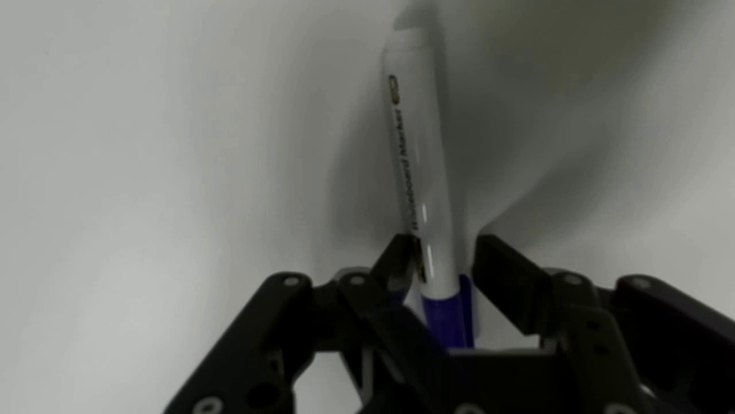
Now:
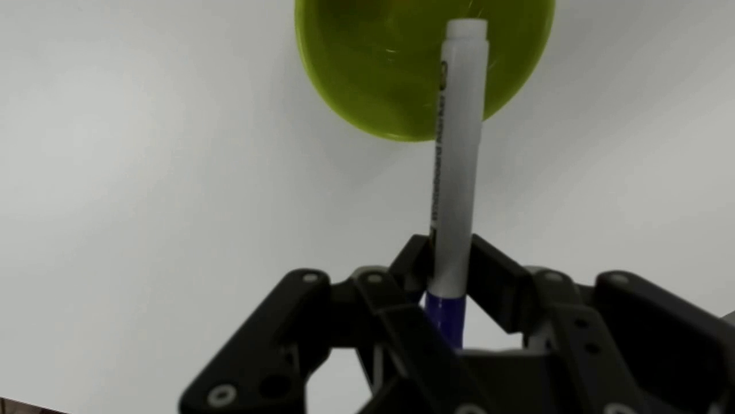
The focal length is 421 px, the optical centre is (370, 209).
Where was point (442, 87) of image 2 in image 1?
moved
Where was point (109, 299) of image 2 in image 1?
out of view
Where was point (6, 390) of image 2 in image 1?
out of view
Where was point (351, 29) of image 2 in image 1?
out of view
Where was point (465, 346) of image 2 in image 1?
on the gripper
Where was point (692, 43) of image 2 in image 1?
out of view
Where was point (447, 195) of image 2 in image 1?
moved
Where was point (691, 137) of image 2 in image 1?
out of view
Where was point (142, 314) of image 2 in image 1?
out of view
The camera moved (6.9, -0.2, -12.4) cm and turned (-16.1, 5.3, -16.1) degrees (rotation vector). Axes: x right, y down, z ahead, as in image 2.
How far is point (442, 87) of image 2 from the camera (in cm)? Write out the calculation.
Same point in image 1: it moved, so can't triangulate
Depth ≈ 14.2 cm
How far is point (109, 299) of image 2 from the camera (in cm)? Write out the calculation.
Same point in image 1: out of view, so can't triangulate
Depth ≈ 37.9 cm
